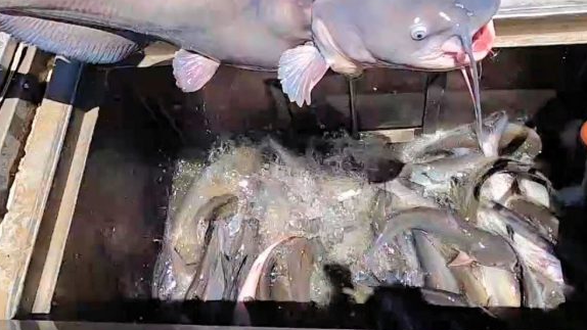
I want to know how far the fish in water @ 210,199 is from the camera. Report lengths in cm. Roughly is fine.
238 cm
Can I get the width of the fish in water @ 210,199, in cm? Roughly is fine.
10 cm
